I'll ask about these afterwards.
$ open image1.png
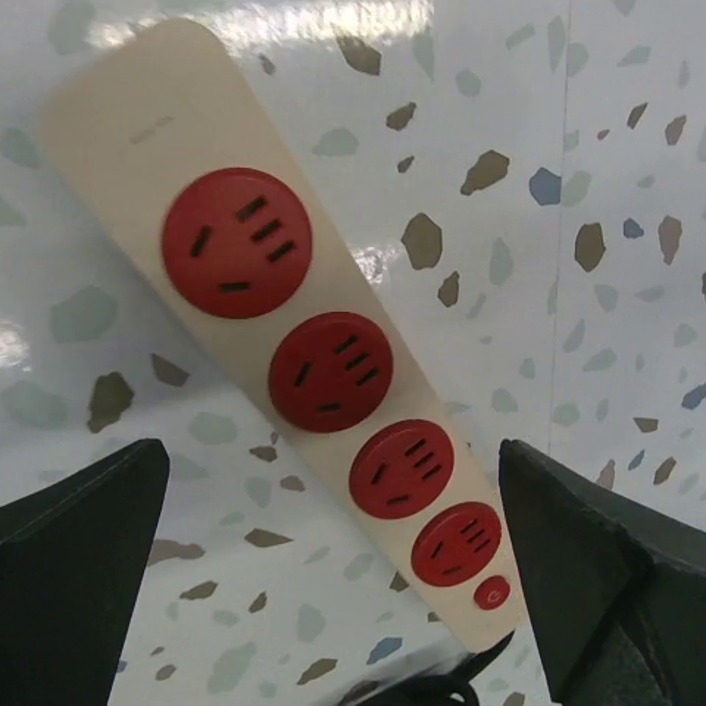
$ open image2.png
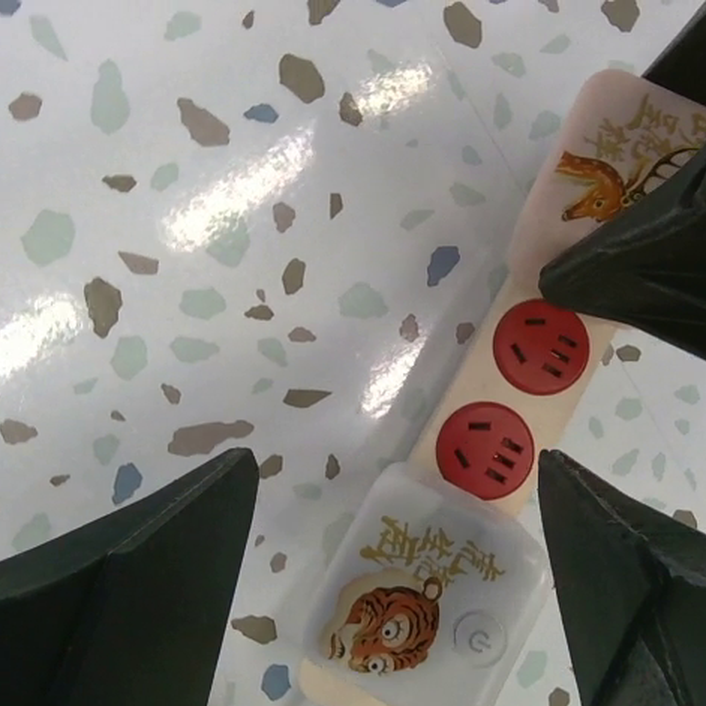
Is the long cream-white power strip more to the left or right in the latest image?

right

